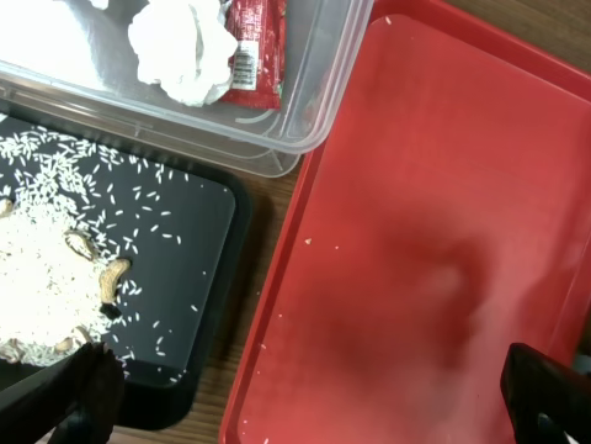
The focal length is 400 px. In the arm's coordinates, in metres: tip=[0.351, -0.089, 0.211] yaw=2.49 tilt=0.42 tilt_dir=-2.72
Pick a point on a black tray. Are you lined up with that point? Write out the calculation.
Black tray: at (184, 275)
Going straight down, the gripper lands at: (251, 241)
Gap right in the image ≈ -0.051 m
Gap up in the image ≈ -0.025 m
Image right, in the arm's axes = (cos(yaw), sin(yaw)) = (cos(2.49), sin(2.49)) = (-0.795, 0.606)
Image up, in the arm's axes = (-sin(yaw), cos(yaw)) = (-0.606, -0.795)
Move = gap right × image right + gap up × image up = -0.051 × (-0.795, 0.606) + (-0.025) × (-0.606, -0.795) = (0.056, -0.011) m
Target = tip + move = (0.351, -0.089) + (0.056, -0.011) = (0.407, -0.100) m
Distance to move = √(0.056² + (-0.011)²) = 0.057 m
Lined up (within 0.02 m)? 0.057 ≥ 0.02, so no
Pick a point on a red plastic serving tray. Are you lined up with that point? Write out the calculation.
Red plastic serving tray: at (468, 179)
Going straight down, the gripper lands at: (251, 241)
Gap right in the image ≈ 0.184 m
Gap up in the image ≈ 0.051 m
Image right, in the arm's axes = (cos(yaw), sin(yaw)) = (cos(2.49), sin(2.49)) = (-0.795, 0.606)
Image up, in the arm's axes = (-sin(yaw), cos(yaw)) = (-0.606, -0.795)
Move = gap right × image right + gap up × image up = 0.184 × (-0.795, 0.606) + 0.051 × (-0.606, -0.795) = (-0.177, 0.071) m
Target = tip + move = (0.351, -0.089) + (-0.177, 0.071) = (0.174, -0.018) m
Distance to move = √((-0.177)² + 0.071²) = 0.191 m
Lined up (within 0.02 m)? 0.191 ≥ 0.02, so no
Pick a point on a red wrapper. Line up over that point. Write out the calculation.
Red wrapper: at (255, 22)
Going straight down, the gripper lands at: (251, 241)
Gap right in the image ≈ 0.001 m
Gap up in the image ≈ 0.155 m
Image right, in the arm's axes = (cos(yaw), sin(yaw)) = (cos(2.49), sin(2.49)) = (-0.795, 0.606)
Image up, in the arm's axes = (-sin(yaw), cos(yaw)) = (-0.606, -0.795)
Move = gap right × image right + gap up × image up = 0.001 × (-0.795, 0.606) + 0.155 × (-0.606, -0.795) = (-0.095, -0.123) m
Target = tip + move = (0.351, -0.089) + (-0.095, -0.123) = (0.256, -0.212) m
Distance to move = √((-0.095)² + (-0.123)²) = 0.155 m
Lined up before moving (within 0.02 m)? 0.155 ≥ 0.02, so no
